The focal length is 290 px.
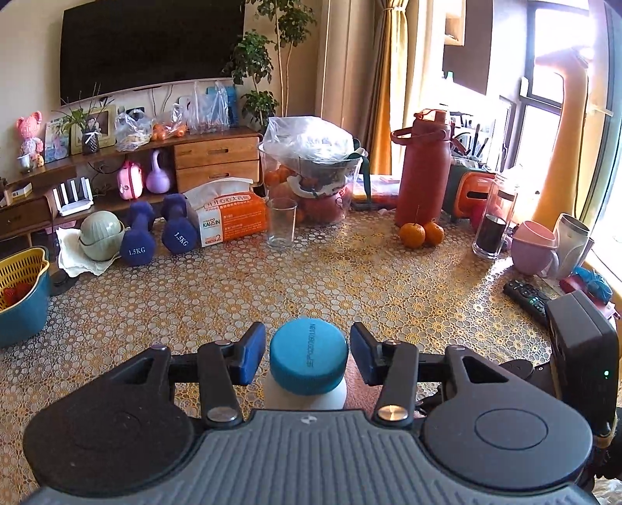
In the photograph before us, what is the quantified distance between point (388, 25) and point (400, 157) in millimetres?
794

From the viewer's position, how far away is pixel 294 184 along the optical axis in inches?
22.46

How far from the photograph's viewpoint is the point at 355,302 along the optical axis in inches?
15.90

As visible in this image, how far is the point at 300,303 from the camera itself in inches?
15.54

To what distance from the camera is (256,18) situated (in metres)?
1.284

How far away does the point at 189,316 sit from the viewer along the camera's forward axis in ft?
1.166

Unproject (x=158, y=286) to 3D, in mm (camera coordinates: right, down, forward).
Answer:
(-226, 42, 399)

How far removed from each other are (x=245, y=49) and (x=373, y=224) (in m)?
1.336

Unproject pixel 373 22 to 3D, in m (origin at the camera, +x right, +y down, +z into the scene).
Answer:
(0.390, -1.399, 1.267)

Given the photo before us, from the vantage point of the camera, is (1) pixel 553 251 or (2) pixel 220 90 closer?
(1) pixel 553 251

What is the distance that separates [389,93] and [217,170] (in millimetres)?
1070

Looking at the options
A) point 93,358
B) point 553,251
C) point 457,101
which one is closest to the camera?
point 93,358

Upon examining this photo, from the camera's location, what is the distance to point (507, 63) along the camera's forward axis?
167.7cm

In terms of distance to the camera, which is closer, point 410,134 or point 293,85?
point 410,134

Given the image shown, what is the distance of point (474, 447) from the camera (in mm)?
42

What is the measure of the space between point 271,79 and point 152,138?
796 mm

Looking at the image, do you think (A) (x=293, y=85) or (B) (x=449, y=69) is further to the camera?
(B) (x=449, y=69)

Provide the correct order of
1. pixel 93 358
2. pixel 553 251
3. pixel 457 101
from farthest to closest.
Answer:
1. pixel 457 101
2. pixel 553 251
3. pixel 93 358

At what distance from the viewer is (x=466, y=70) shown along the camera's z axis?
5.726ft

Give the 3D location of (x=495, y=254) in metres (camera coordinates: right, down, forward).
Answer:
(0.393, -0.010, 0.519)

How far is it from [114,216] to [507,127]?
3.067m

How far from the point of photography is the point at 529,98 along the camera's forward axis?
6.087 ft

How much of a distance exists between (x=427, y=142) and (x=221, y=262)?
17.33 inches
